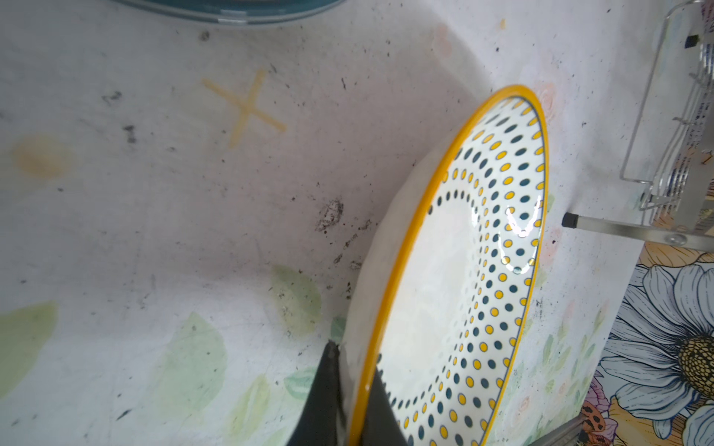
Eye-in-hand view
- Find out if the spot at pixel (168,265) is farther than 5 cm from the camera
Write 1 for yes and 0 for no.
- 1
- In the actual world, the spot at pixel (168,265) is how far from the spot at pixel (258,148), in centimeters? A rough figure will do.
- Around 6 cm, point to point.
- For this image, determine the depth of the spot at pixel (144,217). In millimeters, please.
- I'd estimate 92 mm.
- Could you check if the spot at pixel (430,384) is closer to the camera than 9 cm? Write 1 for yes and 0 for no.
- 0
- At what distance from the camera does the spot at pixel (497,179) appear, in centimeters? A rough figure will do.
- I'd say 17 cm.
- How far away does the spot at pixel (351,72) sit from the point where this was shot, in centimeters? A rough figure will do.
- I'd say 12 cm.
